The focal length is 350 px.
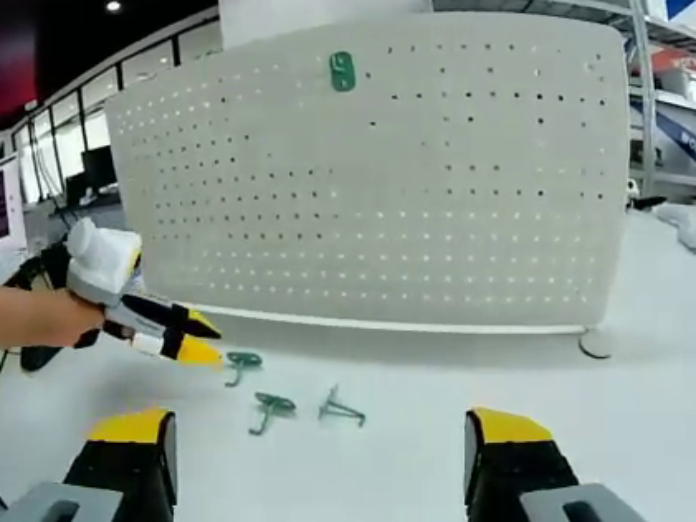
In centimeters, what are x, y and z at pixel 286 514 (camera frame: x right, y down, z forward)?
(-4.3, 19.7, 21.5)

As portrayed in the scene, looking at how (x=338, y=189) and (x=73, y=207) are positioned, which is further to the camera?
(x=73, y=207)

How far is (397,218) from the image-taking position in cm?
38.6

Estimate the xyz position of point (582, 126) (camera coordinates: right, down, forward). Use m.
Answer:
(0.252, -0.139, 0.289)

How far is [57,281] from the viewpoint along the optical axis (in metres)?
2.006

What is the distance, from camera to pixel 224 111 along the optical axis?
1.255ft

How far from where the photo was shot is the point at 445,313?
41.9cm

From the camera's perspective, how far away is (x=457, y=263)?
0.390m

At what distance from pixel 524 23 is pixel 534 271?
275mm

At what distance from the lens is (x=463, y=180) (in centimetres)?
35.0

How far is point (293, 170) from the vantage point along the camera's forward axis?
1.290 feet

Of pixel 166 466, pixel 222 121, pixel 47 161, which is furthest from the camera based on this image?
pixel 47 161

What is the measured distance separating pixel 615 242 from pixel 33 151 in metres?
6.943

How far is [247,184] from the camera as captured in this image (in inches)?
16.37

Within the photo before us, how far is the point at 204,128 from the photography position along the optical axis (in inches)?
15.66

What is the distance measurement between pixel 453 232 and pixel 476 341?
0.138m

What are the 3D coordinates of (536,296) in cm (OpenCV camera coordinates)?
(22.9, 4.4, 38.0)

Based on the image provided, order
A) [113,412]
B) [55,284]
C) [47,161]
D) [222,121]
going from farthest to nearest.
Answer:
[47,161] → [55,284] → [222,121] → [113,412]

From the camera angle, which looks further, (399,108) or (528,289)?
(528,289)

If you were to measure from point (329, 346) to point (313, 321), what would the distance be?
61 millimetres

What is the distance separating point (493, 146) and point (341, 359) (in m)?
0.291

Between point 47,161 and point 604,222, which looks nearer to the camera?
point 604,222

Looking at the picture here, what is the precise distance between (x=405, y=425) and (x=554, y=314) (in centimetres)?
23.8
